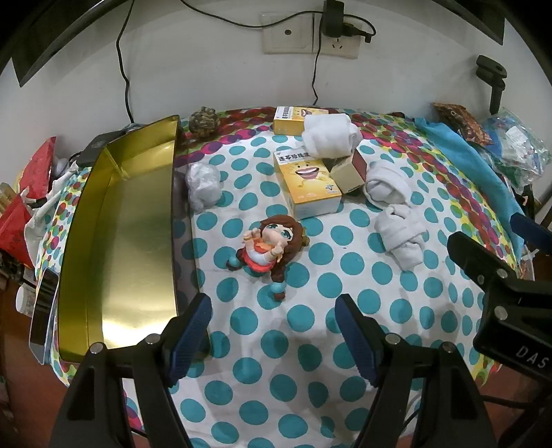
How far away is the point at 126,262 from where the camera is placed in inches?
8.10

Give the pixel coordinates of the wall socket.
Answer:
(310, 33)

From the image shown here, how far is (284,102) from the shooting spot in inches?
14.70

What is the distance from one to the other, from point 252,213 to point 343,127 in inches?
5.34

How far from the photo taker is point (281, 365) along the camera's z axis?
0.15 meters

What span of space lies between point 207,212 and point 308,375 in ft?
0.65

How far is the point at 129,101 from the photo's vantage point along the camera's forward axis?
0.30 meters

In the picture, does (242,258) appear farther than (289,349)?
Yes

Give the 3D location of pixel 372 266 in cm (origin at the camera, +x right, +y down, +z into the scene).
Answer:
(9.9, 3.0, 18.9)

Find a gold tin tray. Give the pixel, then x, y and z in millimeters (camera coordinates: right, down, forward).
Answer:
(131, 241), at (-171, 7, 219)

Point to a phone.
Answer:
[43,316]

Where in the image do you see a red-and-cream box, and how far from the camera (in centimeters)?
(348, 170), 20.1 centimeters

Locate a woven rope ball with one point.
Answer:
[204,121]

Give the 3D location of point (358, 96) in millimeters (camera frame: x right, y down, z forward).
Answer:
(189, -301, 358)

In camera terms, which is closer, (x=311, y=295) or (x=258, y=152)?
(x=311, y=295)

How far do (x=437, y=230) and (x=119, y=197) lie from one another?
1.450ft

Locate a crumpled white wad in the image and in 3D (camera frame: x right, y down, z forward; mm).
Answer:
(204, 184), at (-71, -55, 215)

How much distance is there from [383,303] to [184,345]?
0.17m

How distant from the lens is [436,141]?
0.30 meters

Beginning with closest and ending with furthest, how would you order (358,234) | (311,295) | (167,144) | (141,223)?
1. (311,295)
2. (358,234)
3. (141,223)
4. (167,144)

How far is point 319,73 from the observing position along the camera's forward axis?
0.32 m

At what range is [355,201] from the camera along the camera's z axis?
0.23 metres

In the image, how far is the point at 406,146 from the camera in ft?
0.93
